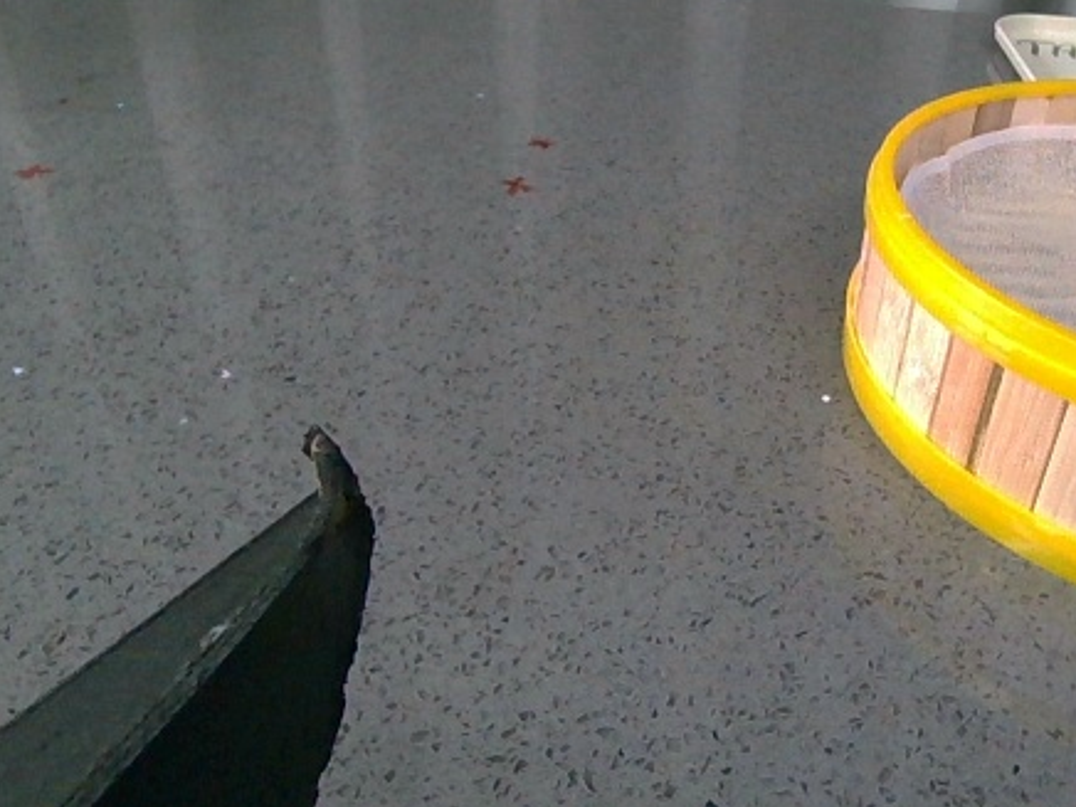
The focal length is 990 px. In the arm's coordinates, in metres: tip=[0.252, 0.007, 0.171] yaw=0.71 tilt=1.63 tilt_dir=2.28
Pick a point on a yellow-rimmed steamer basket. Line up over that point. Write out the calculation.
Yellow-rimmed steamer basket: pixel (1062, 442)
Spot straight below the gripper: below the picture
Gap right in the picture ≈ 0.086 m
Gap up in the picture ≈ 0.116 m
Picture right, in the arm's axes = (cos(yaw), sin(yaw)) = (cos(0.71), sin(0.71)) = (0.758, 0.652)
Picture up, in the arm's axes = (-sin(yaw), cos(yaw)) = (-0.652, 0.758)
Move = gap right × picture right + gap up × picture up = 0.086 × (0.758, 0.652) + 0.116 × (-0.652, 0.758) = (-0.010, 0.144) m
Goal = tip + move = (0.252, 0.007) + (-0.010, 0.144) = (0.242, 0.151) m
Length of the move = √((-0.010)² + 0.144²) = 0.144 m
Lined up to begin with (within 0.02 m)? 0.144 ≥ 0.02, so no
